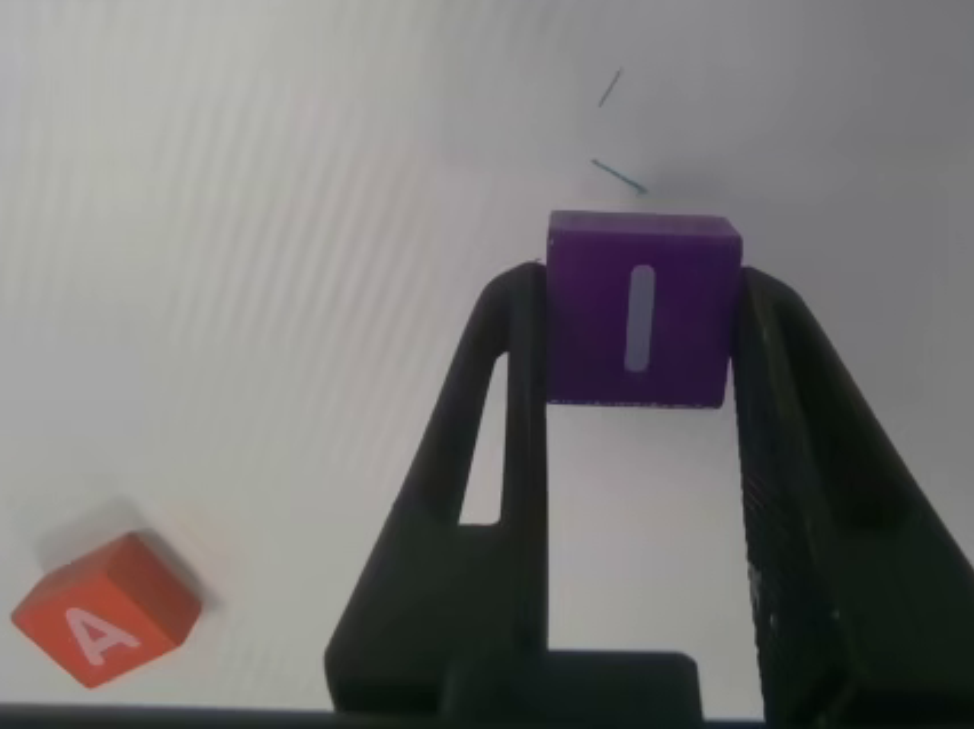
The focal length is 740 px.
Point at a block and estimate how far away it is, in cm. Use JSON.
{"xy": [108, 613], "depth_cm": 17.8}
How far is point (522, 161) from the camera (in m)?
0.16
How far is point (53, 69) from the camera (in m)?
0.14
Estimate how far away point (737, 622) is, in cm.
20.7
